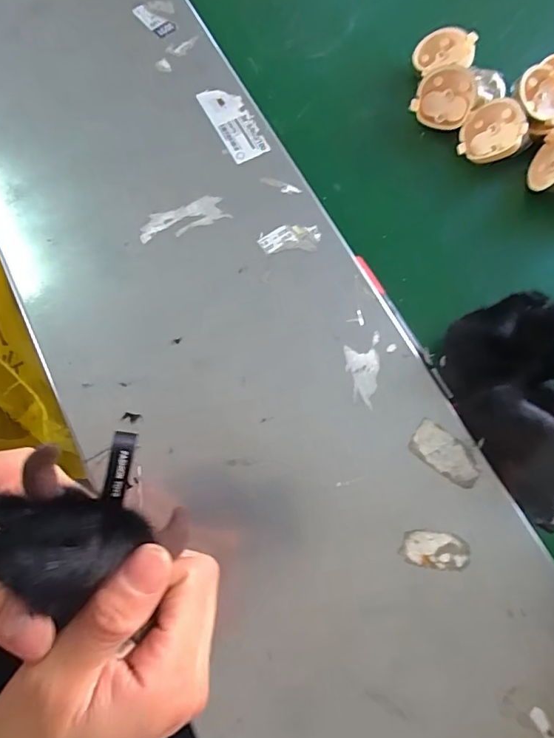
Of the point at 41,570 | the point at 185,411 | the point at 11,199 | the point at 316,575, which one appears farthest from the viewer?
the point at 11,199

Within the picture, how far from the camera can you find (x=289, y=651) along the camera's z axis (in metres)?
0.285

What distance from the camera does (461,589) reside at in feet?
0.969

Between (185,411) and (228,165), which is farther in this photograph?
(228,165)

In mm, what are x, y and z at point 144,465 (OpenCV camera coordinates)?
(-88, 65, 311)

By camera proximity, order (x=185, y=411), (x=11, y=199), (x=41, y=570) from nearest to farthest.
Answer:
(x=41, y=570), (x=185, y=411), (x=11, y=199)

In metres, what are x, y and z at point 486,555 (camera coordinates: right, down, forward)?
(0.133, 0.118, 0.301)

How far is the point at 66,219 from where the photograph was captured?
35.8 cm

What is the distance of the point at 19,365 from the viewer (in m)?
0.550

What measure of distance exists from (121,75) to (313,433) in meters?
0.345

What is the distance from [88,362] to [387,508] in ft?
0.756

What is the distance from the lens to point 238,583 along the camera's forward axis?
29.6cm

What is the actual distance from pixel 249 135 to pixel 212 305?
154 millimetres

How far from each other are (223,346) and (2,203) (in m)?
0.212

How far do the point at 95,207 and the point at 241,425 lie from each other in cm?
20.5

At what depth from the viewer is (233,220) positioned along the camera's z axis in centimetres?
36.7

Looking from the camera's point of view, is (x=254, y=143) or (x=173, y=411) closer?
(x=173, y=411)

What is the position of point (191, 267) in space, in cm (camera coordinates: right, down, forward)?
(-6.5, -7.8, 35.3)

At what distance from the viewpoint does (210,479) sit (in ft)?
1.021

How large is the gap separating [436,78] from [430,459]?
0.320 m

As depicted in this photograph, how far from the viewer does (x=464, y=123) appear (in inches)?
15.87

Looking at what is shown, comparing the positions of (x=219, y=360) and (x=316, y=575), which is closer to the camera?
(x=316, y=575)

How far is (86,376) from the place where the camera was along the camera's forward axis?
33.0cm
